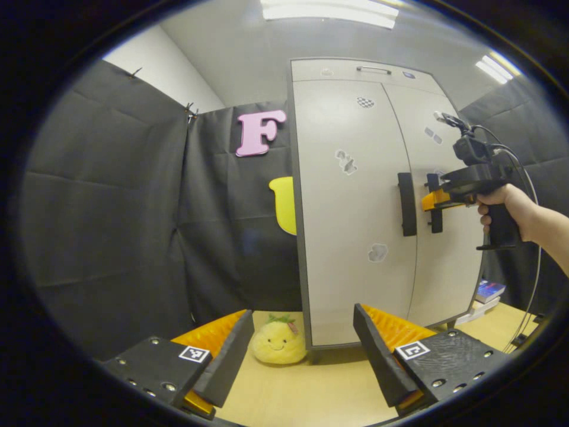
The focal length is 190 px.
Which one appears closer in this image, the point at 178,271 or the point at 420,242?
the point at 420,242

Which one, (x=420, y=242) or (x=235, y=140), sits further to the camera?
(x=235, y=140)

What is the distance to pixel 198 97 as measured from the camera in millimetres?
1659

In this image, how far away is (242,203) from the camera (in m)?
0.972

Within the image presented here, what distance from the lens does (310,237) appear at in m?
0.402

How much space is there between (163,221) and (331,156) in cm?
86.2

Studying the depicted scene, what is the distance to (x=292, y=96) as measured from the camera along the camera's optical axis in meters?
0.406

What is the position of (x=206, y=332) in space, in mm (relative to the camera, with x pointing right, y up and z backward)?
(-55, -90, -96)

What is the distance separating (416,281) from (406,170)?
1.035 feet

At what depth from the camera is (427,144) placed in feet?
1.160

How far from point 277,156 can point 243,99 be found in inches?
84.19

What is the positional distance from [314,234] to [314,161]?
0.592 ft

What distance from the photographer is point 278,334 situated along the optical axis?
0.516 m

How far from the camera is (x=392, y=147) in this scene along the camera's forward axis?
369 mm

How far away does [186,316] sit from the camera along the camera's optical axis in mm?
806

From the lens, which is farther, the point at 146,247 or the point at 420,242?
the point at 146,247

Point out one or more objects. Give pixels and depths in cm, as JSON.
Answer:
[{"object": "cabinet", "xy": [354, 207], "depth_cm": 38.6}]

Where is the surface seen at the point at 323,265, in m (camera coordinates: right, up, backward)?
(0.085, -0.133, -0.400)
